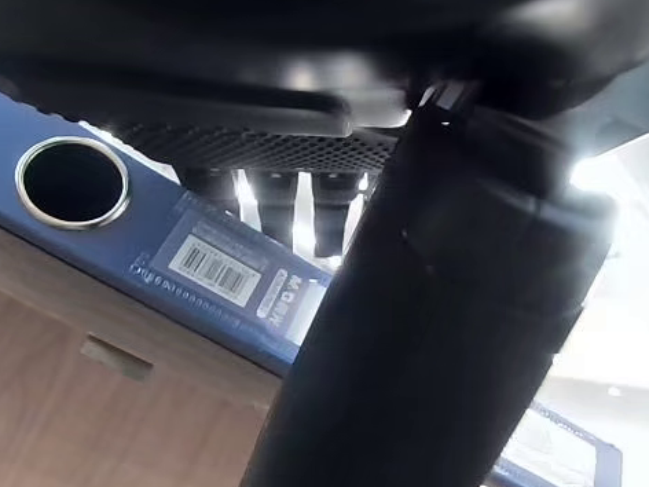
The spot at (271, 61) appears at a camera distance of 48 millimeters.
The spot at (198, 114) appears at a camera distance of 56 millimeters.
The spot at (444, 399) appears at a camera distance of 52 millimeters.
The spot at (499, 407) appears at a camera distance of 52 millimeters.
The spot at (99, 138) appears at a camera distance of 98 millimeters.
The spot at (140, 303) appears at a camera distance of 96 millimeters.
